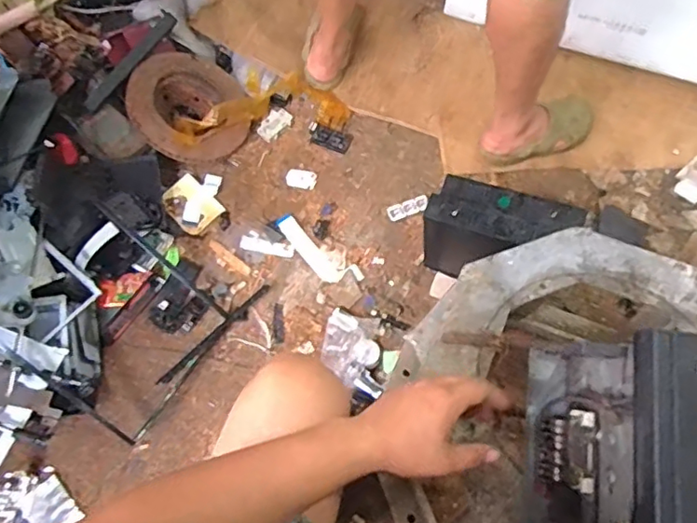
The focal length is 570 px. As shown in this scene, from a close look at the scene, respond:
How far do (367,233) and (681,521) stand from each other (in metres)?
0.853

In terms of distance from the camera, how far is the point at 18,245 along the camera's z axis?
980 mm

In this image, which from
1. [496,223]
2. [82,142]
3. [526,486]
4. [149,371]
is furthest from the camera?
[82,142]

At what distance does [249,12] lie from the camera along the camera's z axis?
1.330 m

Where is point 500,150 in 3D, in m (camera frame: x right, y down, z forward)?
(0.316, -0.230, 1.186)

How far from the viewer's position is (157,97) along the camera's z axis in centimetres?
121.9

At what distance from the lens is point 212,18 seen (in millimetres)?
1331

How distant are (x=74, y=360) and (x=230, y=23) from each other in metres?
0.827

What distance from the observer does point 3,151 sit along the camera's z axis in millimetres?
1007

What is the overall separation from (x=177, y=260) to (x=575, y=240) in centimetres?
73.6

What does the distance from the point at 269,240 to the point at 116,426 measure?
43.7cm

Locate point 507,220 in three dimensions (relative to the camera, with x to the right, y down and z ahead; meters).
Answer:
(0.247, -0.064, 0.889)

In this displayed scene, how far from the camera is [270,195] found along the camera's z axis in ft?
3.940

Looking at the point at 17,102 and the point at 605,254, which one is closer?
the point at 605,254

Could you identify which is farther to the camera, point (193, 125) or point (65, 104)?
point (193, 125)

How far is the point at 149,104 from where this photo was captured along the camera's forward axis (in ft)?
3.835

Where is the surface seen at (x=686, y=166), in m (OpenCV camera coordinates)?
(0.740, -0.209, 1.252)

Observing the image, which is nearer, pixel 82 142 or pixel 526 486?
pixel 526 486

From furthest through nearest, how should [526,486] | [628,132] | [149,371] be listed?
1. [628,132]
2. [149,371]
3. [526,486]

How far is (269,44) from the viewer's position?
4.278 ft

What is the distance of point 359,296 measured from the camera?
1112mm

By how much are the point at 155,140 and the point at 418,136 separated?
0.555 m

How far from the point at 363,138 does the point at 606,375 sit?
853 mm
